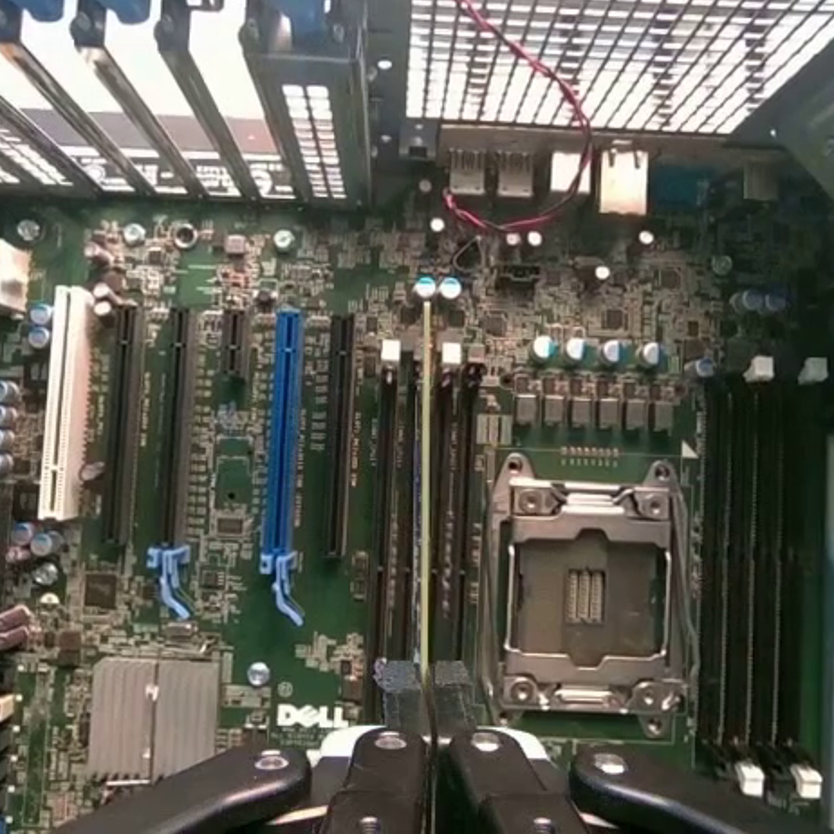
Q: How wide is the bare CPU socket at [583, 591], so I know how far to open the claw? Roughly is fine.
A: 8 cm
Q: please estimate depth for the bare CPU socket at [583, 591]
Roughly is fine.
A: 27 cm
